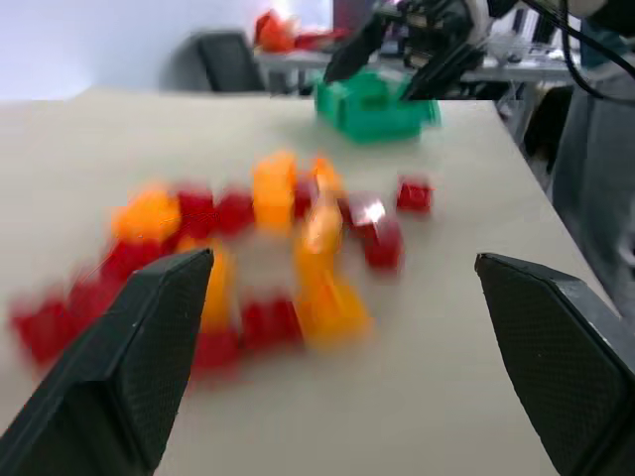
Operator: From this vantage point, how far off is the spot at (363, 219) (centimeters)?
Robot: 31.4 cm
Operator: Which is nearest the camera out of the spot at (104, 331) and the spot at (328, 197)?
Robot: the spot at (104, 331)
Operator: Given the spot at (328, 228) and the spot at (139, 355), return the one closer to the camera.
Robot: the spot at (139, 355)
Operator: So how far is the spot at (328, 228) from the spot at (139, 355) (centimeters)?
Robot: 22.7 cm
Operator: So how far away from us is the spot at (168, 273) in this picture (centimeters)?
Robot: 7.7 cm
